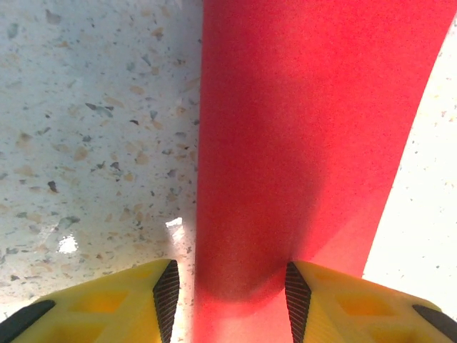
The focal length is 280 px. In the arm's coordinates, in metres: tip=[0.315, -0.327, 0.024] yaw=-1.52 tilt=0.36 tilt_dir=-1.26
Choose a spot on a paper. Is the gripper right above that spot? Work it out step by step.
Paper: pixel (300, 143)
Going straight down, the gripper lands at: (232, 273)
Gap right in the image ≈ 0.017 m
Gap up in the image ≈ 0.045 m
Image right, in the arm's axes = (cos(yaw), sin(yaw)) = (cos(-1.52), sin(-1.52)) = (0.051, -0.999)
Image up, in the arm's axes = (-sin(yaw), cos(yaw)) = (0.999, 0.051)
Move = gap right · image right + gap up · image up = 0.017 · (0.051, -0.999) + 0.045 · (0.999, 0.051) = (0.046, -0.015) m
Target = tip + move = (0.315, -0.327) + (0.046, -0.015) = (0.361, -0.342) m
Distance to move = √(0.046² + (-0.015)²) = 0.048 m
Lined up (within 0.02 m)? 0.048 ≥ 0.02, so no
